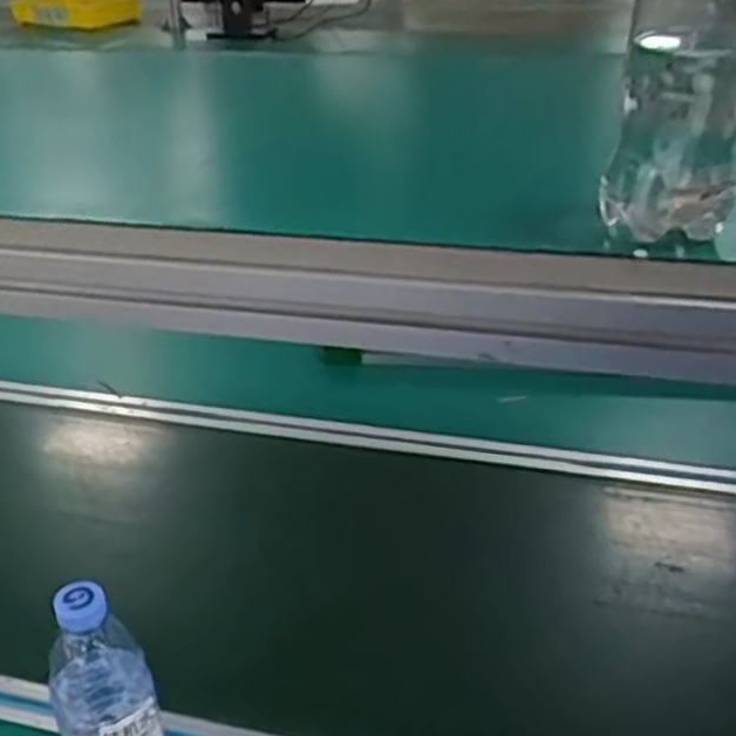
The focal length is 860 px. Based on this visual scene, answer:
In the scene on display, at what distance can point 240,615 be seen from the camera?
3.399 ft

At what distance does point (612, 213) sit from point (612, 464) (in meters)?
0.652

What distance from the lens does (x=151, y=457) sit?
3.399 feet

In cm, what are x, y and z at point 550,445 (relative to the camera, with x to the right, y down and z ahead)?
(22.6, 10.1, 110.6)

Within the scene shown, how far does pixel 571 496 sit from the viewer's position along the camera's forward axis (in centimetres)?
101.7

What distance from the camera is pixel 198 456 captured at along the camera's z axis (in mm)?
1023

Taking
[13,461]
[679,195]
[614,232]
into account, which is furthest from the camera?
[13,461]

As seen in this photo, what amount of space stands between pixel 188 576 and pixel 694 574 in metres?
0.571

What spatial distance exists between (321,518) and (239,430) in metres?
0.148

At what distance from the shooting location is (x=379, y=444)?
3.359ft

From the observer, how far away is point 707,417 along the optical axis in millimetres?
883

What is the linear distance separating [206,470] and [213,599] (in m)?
0.164

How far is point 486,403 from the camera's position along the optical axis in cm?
113.9

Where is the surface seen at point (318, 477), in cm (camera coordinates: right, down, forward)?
(-5.8, 12.8, 98.9)

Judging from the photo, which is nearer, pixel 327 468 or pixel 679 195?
pixel 679 195

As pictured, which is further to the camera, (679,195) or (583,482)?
(583,482)

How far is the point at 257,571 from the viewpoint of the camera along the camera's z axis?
102.9 centimetres

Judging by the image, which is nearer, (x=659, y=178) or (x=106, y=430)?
(x=659, y=178)

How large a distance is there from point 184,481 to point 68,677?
491mm

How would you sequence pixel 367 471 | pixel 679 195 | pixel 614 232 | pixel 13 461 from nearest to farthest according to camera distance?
pixel 679 195
pixel 614 232
pixel 367 471
pixel 13 461

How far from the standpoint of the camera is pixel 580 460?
1058 mm

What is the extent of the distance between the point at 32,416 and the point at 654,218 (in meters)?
0.871

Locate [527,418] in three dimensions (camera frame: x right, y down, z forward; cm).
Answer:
(19.6, 6.7, 109.6)
